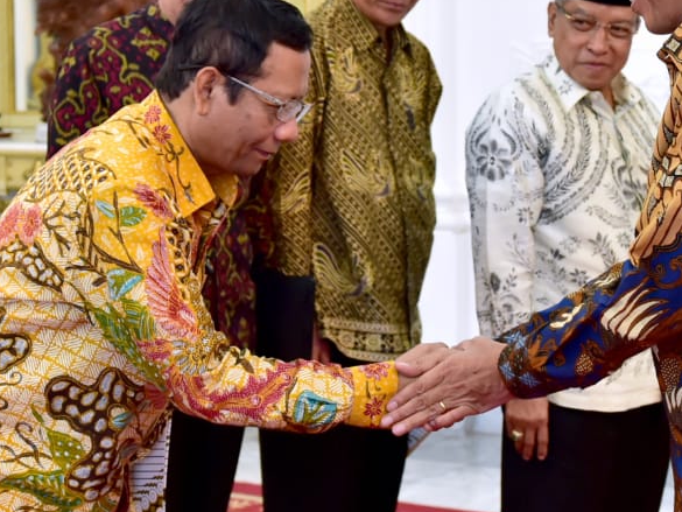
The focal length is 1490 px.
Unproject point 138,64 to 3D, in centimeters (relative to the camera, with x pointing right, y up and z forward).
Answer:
(-39, 37, 287)

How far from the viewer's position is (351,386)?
76.4 inches

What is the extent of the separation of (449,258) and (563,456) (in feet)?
9.86

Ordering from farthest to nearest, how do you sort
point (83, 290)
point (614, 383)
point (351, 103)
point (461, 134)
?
point (461, 134), point (351, 103), point (614, 383), point (83, 290)

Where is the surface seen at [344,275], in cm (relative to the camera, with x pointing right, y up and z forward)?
(1, -4, 320)

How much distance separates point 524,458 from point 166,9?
112 cm

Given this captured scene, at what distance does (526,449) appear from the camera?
274 centimetres

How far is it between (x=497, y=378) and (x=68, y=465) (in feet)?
2.03

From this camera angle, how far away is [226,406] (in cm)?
183

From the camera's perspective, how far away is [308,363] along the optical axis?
1.92 meters

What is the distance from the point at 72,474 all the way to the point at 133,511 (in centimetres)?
23

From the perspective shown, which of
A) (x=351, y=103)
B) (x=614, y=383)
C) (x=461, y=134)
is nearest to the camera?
(x=614, y=383)

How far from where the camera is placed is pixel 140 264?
5.86 ft

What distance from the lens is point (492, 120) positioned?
2837mm

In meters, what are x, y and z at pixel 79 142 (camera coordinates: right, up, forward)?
(-0.34, 0.15, 1.91)

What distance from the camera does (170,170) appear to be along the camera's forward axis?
6.24ft

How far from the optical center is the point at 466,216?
562 centimetres

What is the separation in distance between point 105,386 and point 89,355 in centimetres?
5

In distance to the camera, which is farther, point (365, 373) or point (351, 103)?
point (351, 103)

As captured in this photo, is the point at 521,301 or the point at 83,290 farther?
the point at 521,301

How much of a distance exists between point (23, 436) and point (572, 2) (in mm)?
1465

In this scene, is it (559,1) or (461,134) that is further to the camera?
(461,134)

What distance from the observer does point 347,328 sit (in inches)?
126
